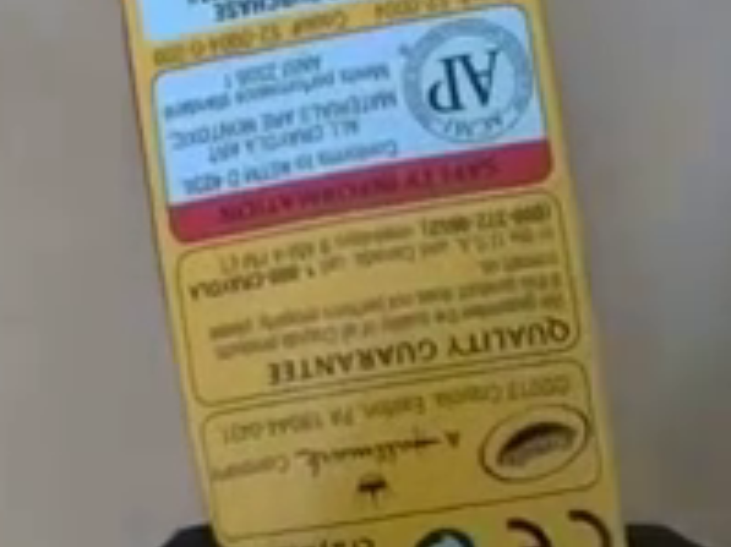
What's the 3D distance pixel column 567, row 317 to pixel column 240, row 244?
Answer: 0.028 meters
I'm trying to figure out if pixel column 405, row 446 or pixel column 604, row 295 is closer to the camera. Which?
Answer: pixel column 405, row 446
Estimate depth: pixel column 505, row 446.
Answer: 0.099 meters
